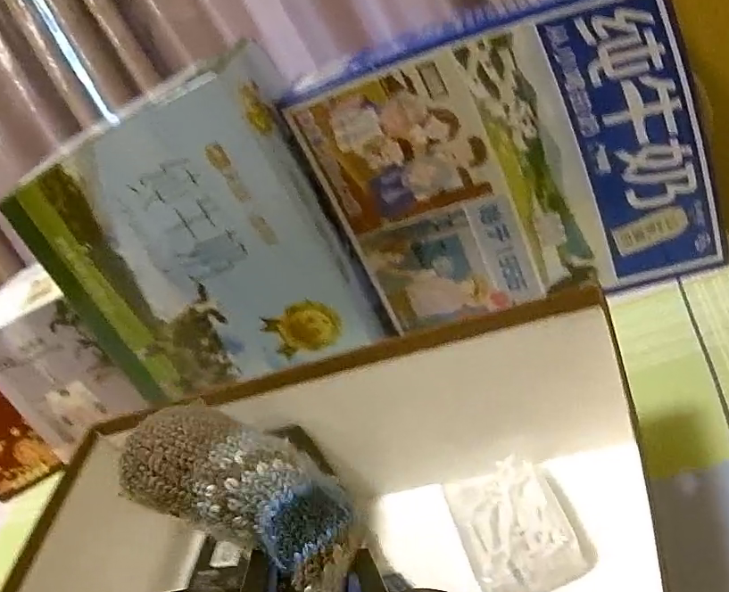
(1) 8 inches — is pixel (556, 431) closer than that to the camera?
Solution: no
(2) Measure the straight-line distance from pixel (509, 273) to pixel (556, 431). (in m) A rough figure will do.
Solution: A straight line from pixel (509, 273) to pixel (556, 431) would be 0.16 metres long.
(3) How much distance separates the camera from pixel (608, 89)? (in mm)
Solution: The distance from the camera to pixel (608, 89) is 416 millimetres.
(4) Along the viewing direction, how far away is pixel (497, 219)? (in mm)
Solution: The distance between the lens and pixel (497, 219) is 485 millimetres.
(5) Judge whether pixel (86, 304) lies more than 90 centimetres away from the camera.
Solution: no
